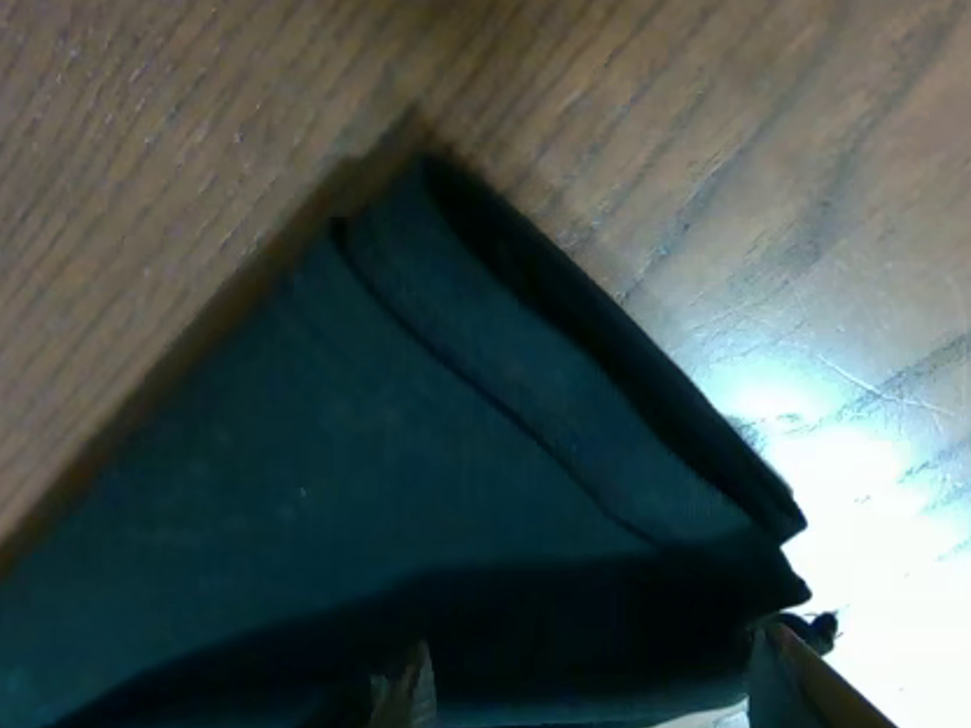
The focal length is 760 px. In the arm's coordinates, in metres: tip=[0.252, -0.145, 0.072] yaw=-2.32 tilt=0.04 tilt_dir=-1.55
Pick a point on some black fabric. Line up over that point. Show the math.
Black fabric: at (439, 470)
Going straight down, the gripper lands at: (578, 434)
Offset right in the picture ~ -0.030 m
Offset up in the picture ~ -0.010 m
Picture right, in the arm's axes = (cos(yaw), sin(yaw)) = (cos(-2.32), sin(-2.32)) = (-0.681, -0.732)
Picture up, in the arm's axes = (-sin(yaw), cos(yaw)) = (0.732, -0.681)
Move = offset right * picture right + offset up * picture up = -0.030 * (-0.681, -0.732) + (-0.010) * (0.732, -0.681) = (0.013, 0.029) m
New position = tip + move = (0.252, -0.145) + (0.013, 0.029) = (0.265, -0.116) m
Distance to move = sqrt(0.013**2 + 0.029**2) = 0.032 m
Lined up before the move (within 0.02 m)? 0.032 >= 0.02, so no
